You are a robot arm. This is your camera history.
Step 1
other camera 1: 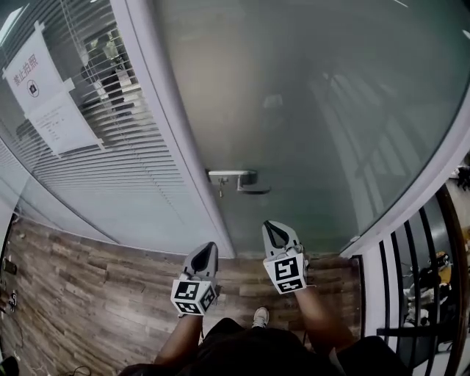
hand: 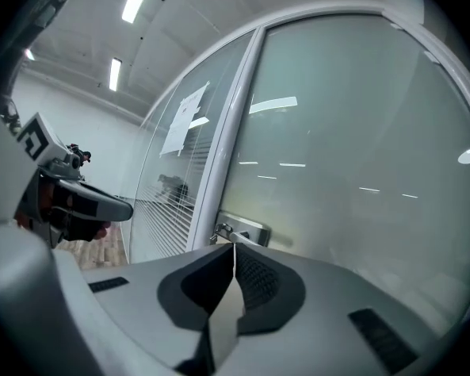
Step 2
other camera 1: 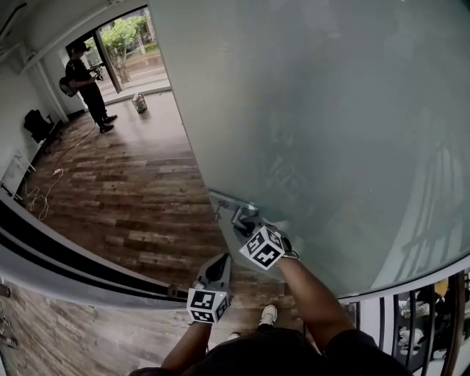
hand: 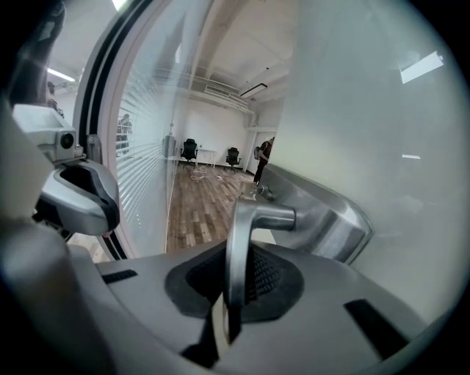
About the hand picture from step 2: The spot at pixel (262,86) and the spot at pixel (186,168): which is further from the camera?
spot at pixel (186,168)
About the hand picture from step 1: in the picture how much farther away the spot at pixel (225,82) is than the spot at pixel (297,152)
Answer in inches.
8.5
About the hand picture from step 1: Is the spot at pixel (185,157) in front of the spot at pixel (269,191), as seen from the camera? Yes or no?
No
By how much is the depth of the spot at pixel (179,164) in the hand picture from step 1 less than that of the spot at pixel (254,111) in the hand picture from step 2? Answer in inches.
162.1
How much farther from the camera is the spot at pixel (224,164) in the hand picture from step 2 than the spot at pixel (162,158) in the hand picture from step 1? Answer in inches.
181.2
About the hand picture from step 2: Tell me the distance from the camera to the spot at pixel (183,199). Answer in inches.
82.5
